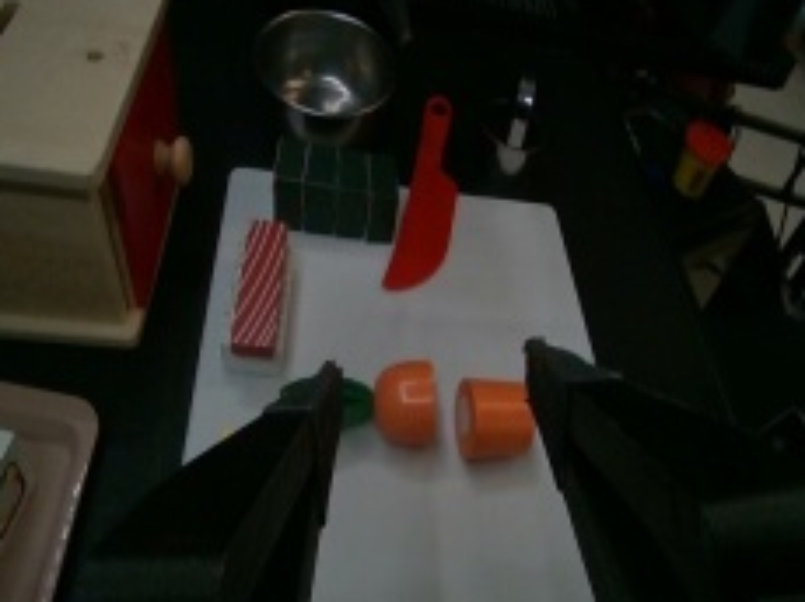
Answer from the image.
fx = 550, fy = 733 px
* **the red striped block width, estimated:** 2.7cm
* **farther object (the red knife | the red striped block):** the red knife
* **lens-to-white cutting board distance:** 29.7cm
